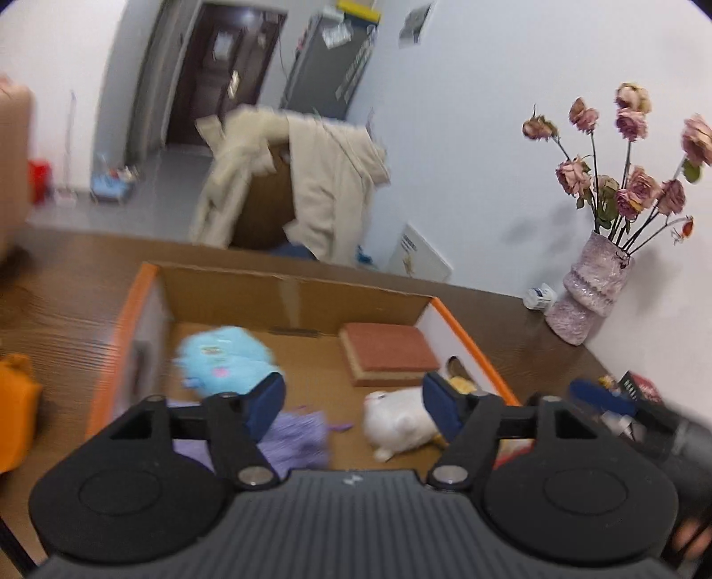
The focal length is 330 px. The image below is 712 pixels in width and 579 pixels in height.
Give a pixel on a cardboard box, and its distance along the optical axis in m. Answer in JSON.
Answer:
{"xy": [285, 294], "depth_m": 0.339}

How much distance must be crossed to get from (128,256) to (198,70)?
4.301m

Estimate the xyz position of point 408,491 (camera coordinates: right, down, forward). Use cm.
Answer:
(1.0, 3.7, 5.5)

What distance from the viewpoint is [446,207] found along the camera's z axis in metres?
1.238

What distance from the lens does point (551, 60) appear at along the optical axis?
72.2 cm

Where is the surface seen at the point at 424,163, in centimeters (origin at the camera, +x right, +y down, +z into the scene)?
(31.9, -61.0, 141.6)

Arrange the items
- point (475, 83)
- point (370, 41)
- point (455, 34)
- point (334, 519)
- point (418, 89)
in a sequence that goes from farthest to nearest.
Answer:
point (370, 41) > point (418, 89) > point (455, 34) > point (475, 83) > point (334, 519)

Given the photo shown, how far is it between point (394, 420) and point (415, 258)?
3.887 feet

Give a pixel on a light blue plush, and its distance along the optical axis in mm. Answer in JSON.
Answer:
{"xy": [227, 359], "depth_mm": 253}

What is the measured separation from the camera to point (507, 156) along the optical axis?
37.22 inches

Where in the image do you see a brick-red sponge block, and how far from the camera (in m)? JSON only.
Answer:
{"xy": [387, 352], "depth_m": 0.343}

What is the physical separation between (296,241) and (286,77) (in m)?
3.742

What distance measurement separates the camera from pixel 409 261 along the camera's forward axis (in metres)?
1.418

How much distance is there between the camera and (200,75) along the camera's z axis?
3.199 metres

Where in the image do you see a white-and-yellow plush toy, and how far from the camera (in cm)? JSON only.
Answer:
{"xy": [401, 423], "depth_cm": 24.7}

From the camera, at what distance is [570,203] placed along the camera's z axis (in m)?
0.722

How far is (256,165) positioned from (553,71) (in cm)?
97.4

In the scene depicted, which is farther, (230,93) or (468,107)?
(230,93)

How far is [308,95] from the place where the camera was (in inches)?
94.65

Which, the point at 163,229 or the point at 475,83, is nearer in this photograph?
the point at 475,83

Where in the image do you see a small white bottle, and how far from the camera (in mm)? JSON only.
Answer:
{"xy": [539, 296], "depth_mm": 673}

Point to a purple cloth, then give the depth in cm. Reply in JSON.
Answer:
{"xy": [294, 439], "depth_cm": 21.1}

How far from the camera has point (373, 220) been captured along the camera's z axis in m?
1.835
